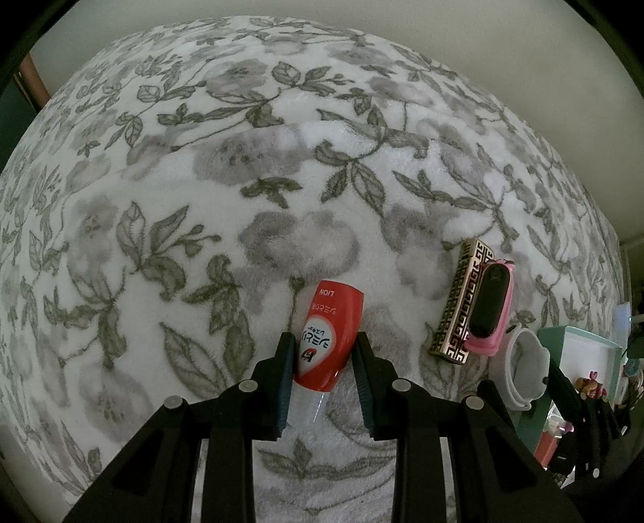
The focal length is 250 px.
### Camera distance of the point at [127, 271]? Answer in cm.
12.1 centimeters

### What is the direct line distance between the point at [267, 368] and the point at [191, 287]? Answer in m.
0.068 meters

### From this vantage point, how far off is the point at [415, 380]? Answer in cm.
13.1 centimeters

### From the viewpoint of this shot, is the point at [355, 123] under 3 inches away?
no

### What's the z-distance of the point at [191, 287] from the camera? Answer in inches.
5.0 inches

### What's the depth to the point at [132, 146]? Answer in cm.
14.0 centimeters

